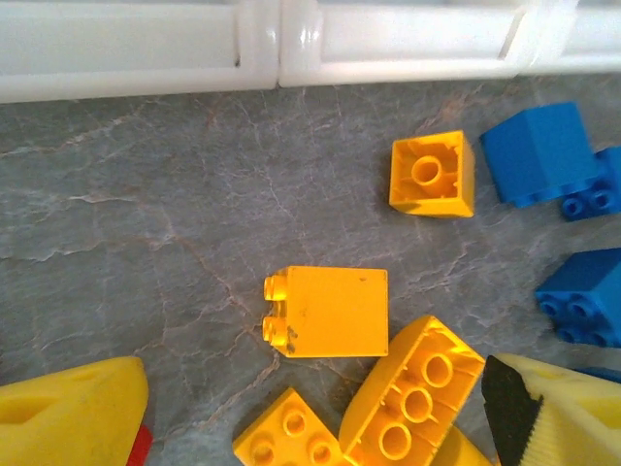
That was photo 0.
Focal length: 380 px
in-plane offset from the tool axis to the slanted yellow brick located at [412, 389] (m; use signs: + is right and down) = (+0.041, +0.049)
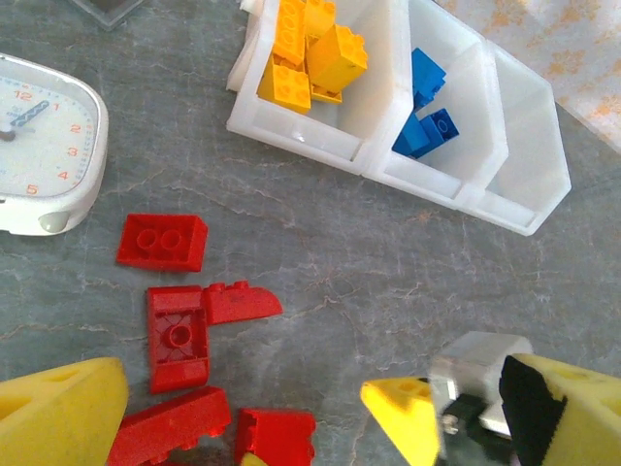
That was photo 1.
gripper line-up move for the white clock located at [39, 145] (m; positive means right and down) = (-0.146, -0.026)
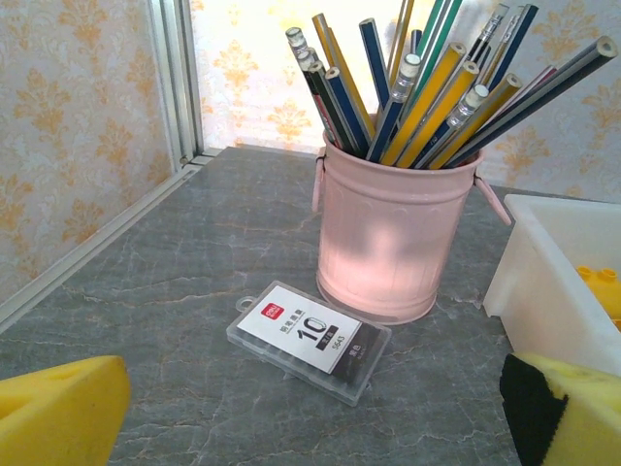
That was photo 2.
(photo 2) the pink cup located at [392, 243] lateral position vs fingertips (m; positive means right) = +0.047
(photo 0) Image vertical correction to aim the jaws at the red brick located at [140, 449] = down
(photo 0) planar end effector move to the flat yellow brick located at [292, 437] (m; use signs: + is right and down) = (-0.007, +0.063)
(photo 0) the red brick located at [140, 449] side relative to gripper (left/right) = left
